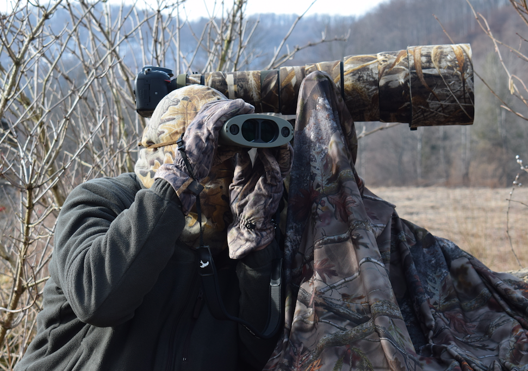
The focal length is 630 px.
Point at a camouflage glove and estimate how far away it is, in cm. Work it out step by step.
Position in the image: (256, 198)
Edge pixels: (239, 258), (272, 148)
Apparent span = √((272 - 239)² + (258 - 148)²) = 115 px
Actual span ≈ 19.8 cm
Depth = focal length × actual span / apparent span = 630 × 19.8 / 115 = 108.5 cm
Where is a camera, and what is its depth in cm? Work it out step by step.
Position in the image: (356, 82)
Edge pixels: (134, 90), (471, 85)
Apparent span = √((471 - 134)² + (90 - 85)²) = 337 px
Actual span ≈ 65.4 cm
Depth = focal length × actual span / apparent span = 630 × 65.4 / 337 = 122.3 cm
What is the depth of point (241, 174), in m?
1.101
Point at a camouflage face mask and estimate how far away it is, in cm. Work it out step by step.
Position in the image: (165, 152)
Edge pixels: (167, 95), (216, 250)
Apparent span = √((216 - 167)² + (250 - 95)²) = 163 px
Actual span ≈ 28.6 cm
Depth = focal length × actual span / apparent span = 630 × 28.6 / 163 = 110.5 cm
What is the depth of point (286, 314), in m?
1.081
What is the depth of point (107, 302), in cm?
94.4
